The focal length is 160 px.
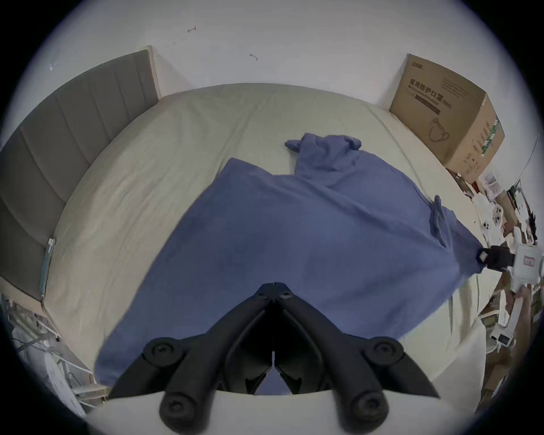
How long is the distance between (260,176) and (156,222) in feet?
0.60

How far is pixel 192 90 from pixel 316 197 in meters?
0.95

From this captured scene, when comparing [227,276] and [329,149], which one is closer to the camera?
[227,276]

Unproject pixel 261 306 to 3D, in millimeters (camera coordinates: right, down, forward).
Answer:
(-6, 49, 80)

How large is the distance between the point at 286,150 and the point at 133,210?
1.026 ft

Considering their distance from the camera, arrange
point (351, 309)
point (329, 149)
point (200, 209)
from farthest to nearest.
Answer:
point (329, 149), point (200, 209), point (351, 309)

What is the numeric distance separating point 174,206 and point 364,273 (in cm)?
29.0

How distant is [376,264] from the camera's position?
0.19 meters

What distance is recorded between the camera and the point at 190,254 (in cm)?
18.2

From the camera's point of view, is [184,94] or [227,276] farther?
[184,94]

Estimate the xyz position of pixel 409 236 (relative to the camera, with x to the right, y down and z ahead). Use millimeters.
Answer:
(246, 32, 219)

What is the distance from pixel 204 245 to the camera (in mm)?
191

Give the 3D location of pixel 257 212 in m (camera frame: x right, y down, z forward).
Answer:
(-0.021, -0.008, 0.223)

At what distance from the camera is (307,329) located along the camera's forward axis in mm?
60

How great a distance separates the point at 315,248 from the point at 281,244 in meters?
0.04

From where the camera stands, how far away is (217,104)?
0.46m

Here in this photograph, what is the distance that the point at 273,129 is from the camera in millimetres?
357

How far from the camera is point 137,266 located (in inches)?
6.44

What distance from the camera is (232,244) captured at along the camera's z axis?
0.640ft

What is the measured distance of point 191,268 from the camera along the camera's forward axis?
0.17 metres

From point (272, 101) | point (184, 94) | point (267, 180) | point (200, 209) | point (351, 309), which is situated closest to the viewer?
point (351, 309)

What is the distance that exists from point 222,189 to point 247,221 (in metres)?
0.07

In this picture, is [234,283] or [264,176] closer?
[234,283]
